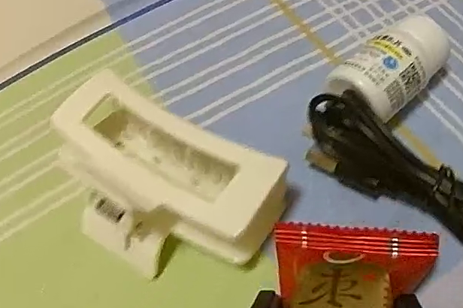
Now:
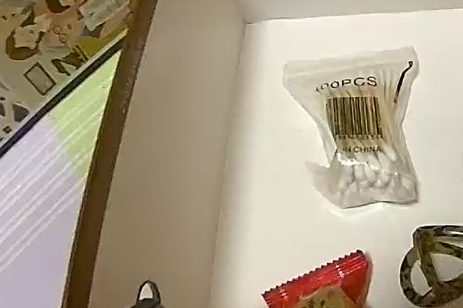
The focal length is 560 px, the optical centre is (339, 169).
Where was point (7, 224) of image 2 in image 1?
out of view
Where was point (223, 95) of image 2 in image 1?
out of view
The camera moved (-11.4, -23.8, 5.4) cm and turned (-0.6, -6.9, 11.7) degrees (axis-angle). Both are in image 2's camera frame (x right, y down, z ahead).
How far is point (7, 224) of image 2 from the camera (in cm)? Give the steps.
Match in image 1: out of view, so can't triangulate
Depth by eye ≈ 30.9 cm
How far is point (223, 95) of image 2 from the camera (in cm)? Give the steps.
Match in image 1: out of view, so can't triangulate
Depth by eye ≈ 30.2 cm
